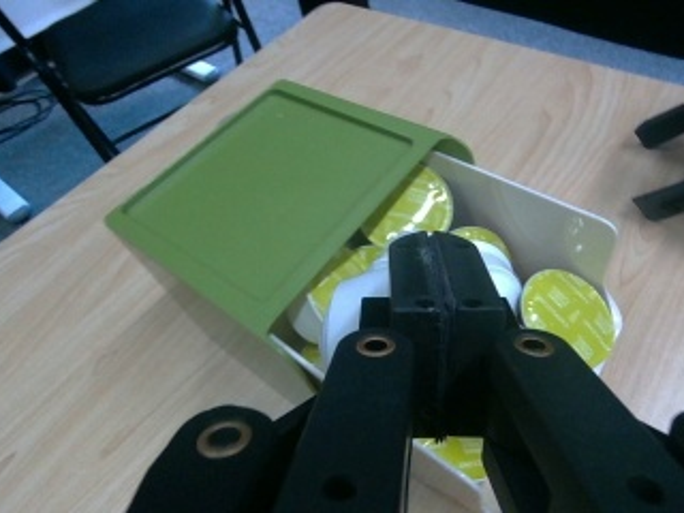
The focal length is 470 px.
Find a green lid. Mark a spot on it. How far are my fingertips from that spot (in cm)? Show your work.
Where the fingertips would meet: at (424, 287), depth: about 11.4 cm
Green lid: at (246, 214), depth: about 23.0 cm
Forward = object depth - fingertip depth = 23.0 - 11.4 = 11.6 cm
Right of the fingertips: about -7.8 cm
Down from the fingertips: about -2.8 cm
Straight-line distance = sqrt(forward^2 + right^2 + down^2) = sqrt(11.6^2 + (-7.8)^2 + (-2.8)^2) = 14.3 cm
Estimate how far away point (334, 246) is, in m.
0.21
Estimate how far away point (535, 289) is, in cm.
23.7
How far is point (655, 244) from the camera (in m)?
0.34
